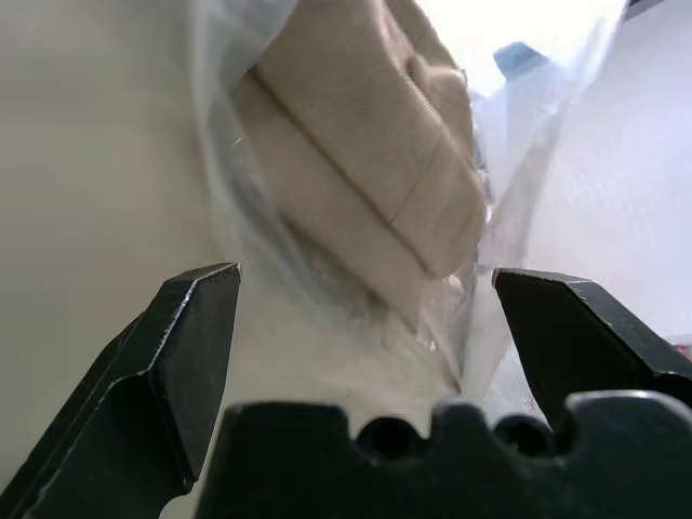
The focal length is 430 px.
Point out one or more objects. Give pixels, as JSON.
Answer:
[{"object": "cap", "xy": [374, 173]}]

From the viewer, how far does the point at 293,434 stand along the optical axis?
5.2 centimetres

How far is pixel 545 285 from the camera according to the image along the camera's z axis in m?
0.08

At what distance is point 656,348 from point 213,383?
0.07 metres

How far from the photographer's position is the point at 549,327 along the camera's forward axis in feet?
0.26

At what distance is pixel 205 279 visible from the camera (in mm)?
80

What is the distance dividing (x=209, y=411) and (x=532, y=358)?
0.06 metres

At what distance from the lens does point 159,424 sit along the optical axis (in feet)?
0.20

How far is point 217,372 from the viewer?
3.26 inches

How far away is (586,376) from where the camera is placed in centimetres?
6.9

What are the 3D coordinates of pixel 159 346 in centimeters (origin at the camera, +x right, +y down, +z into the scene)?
(-2.6, 1.3, 6.2)

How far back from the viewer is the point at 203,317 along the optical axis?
0.250 ft

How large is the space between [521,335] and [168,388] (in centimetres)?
7.1

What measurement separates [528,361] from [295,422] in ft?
0.18

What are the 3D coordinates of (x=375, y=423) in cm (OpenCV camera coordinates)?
(0.5, 2.2, 5.7)
